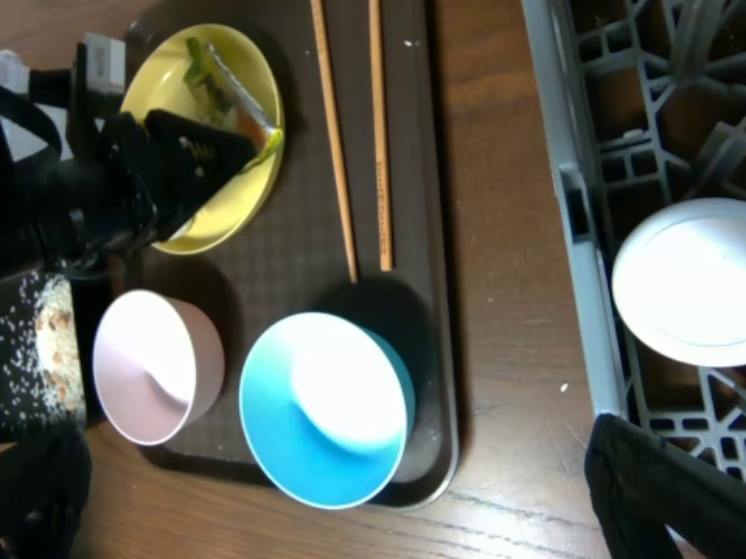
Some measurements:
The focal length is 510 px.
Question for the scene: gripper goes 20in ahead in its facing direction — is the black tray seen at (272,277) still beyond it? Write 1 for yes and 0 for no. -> 0
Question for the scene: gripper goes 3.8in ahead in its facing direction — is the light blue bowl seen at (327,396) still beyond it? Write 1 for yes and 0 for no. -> 1
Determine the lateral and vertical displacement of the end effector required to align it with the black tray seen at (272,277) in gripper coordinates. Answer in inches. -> left 1.7in and down 3.4in
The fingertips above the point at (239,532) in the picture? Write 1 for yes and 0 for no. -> 1
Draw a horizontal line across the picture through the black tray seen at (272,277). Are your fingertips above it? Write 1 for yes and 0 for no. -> 0
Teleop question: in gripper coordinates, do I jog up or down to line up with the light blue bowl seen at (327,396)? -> down
